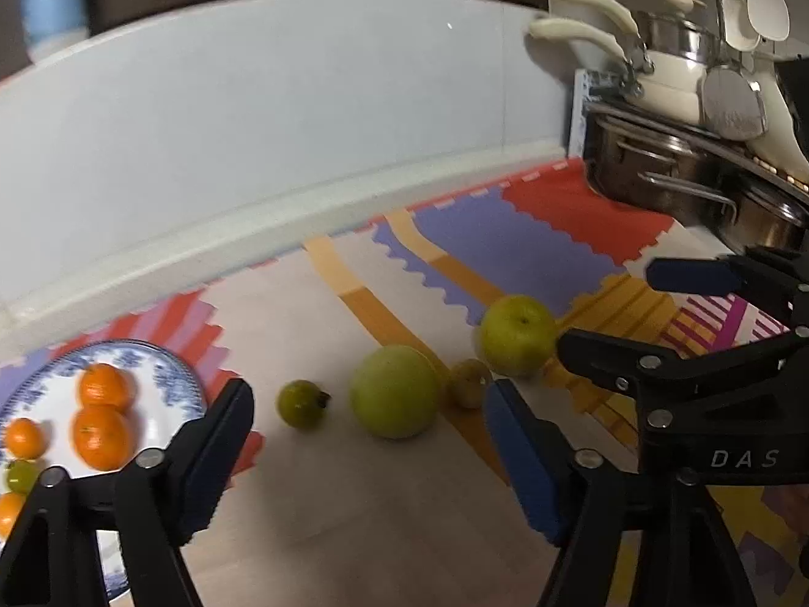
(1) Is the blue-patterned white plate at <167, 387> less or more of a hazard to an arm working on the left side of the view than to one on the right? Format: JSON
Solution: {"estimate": "more"}
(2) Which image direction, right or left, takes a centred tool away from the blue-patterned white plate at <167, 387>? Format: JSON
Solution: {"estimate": "right"}
